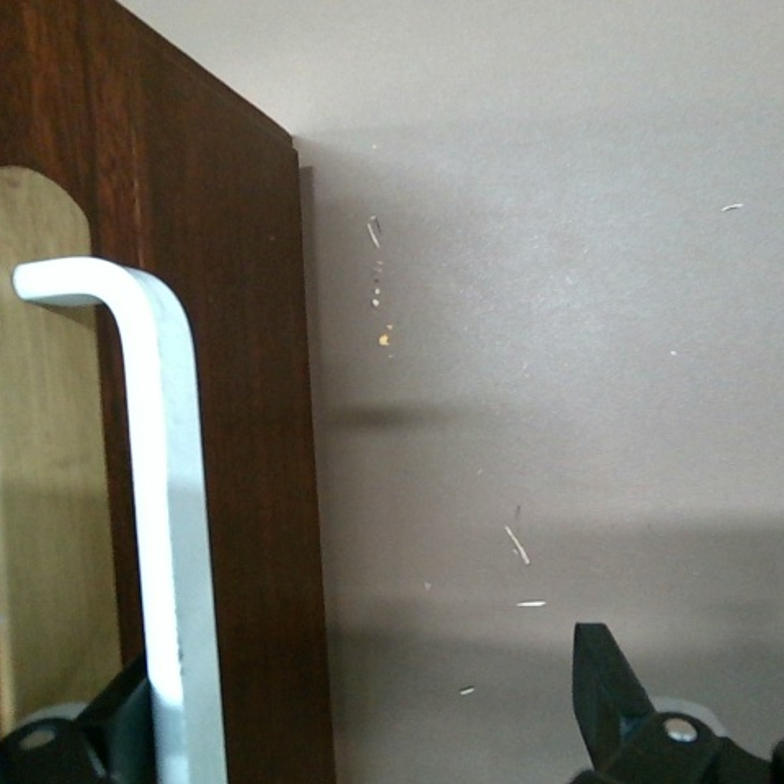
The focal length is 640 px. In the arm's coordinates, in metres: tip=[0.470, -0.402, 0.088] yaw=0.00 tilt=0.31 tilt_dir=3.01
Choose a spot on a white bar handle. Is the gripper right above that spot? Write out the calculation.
White bar handle: at (172, 539)
Spot straight below the gripper: (476, 540)
Offset right in the image ≈ -0.024 m
Offset up in the image ≈ 0.038 m
Image right, in the arm's axes = (cos(yaw), sin(yaw)) = (cos(0.00), sin(0.00)) = (1.000, 0.000)
Image up, in the arm's axes = (-sin(yaw), cos(yaw)) = (0.000, 1.000)
Move = offset right × image right + offset up × image up = -0.024 × (1.000, 0.000) + 0.038 × (0.000, 1.000) = (-0.024, 0.038) m
Target = tip + move = (0.470, -0.402) + (-0.024, 0.038) = (0.446, -0.364) m
Distance to move = √((-0.024)² + 0.038²) = 0.045 m
Lined up (within 0.02 m)? 0.045 ≥ 0.02, so no
